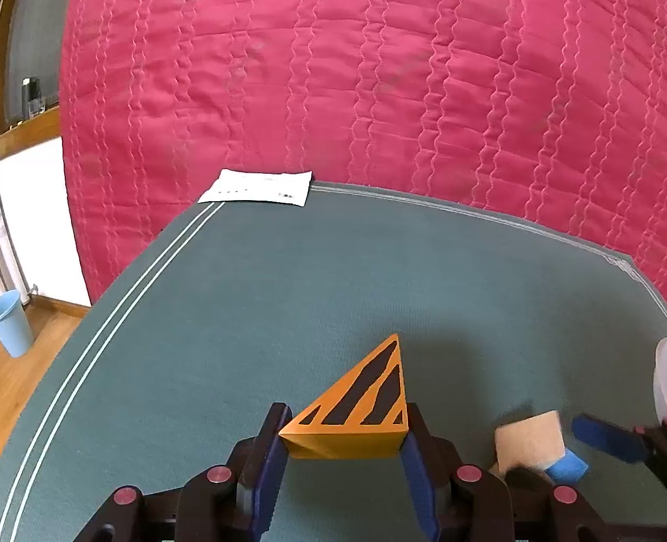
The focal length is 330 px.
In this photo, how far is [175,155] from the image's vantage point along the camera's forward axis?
50.6cm

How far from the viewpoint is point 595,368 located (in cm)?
22.2

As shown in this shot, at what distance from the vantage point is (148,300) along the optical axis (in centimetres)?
25.3

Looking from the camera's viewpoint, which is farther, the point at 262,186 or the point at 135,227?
the point at 135,227

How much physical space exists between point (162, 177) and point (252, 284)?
390mm

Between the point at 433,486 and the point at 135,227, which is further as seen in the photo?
the point at 135,227

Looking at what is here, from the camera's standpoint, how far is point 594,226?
1.526 ft

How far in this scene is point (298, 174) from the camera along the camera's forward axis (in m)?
0.498

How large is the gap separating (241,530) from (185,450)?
4.75 inches

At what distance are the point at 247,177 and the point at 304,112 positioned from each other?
5.16 inches

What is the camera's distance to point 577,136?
0.400 meters

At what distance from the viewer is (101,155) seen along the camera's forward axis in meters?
0.515

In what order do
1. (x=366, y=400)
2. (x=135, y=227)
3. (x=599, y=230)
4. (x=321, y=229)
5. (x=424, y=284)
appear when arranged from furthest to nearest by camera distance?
(x=135, y=227)
(x=599, y=230)
(x=321, y=229)
(x=424, y=284)
(x=366, y=400)

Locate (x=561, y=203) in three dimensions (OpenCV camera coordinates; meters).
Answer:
(0.387, -0.133, 0.463)

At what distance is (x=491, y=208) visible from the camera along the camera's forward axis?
0.492m

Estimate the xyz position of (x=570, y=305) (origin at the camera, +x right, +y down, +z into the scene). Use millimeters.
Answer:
(266, 28, 300)

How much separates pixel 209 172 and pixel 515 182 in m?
0.501

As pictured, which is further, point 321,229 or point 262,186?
point 262,186

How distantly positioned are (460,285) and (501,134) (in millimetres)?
299

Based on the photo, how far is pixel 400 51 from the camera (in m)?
0.398

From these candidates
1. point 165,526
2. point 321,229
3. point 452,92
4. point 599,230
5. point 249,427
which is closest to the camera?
point 165,526

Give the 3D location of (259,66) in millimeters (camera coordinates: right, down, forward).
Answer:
(-115, -320, 431)

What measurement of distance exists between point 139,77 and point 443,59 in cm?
49.9
